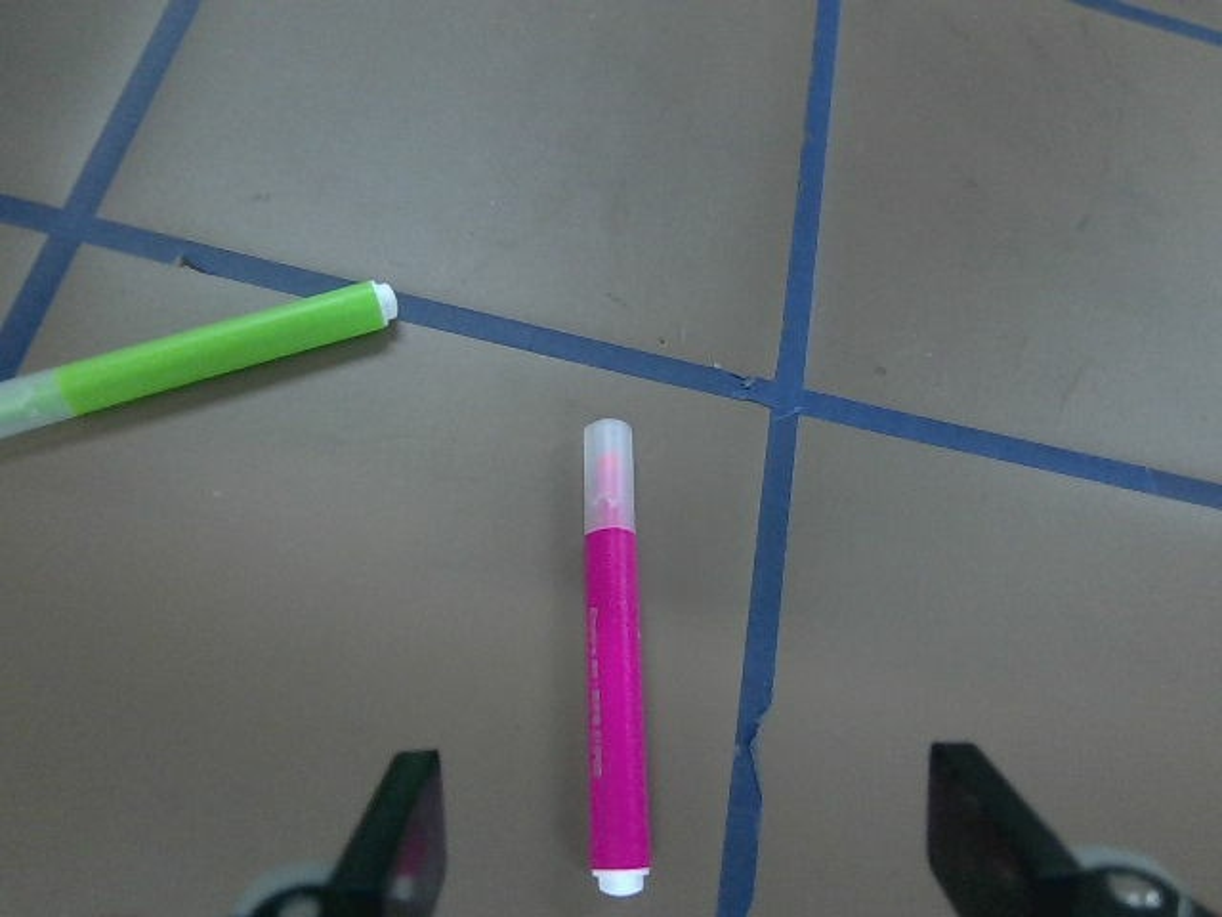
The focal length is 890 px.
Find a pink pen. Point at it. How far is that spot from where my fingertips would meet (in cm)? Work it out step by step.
Where the fingertips would meet: pixel (680, 778), depth ≈ 16.0 cm
Pink pen: pixel (613, 616), depth ≈ 25.8 cm
Ahead = object depth − fingertip depth = 25.8 − 16.0 = 9.8 cm
Right of the fingertips ≈ -1.2 cm
Down from the fingertips ≈ -1.2 cm
Total distance = √(ahead² + right² + down²) = √(9.8² + (-1.2)² + (-1.2)²) = 9.9 cm
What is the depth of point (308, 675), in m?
0.248
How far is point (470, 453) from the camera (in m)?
0.280
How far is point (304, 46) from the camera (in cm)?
32.7
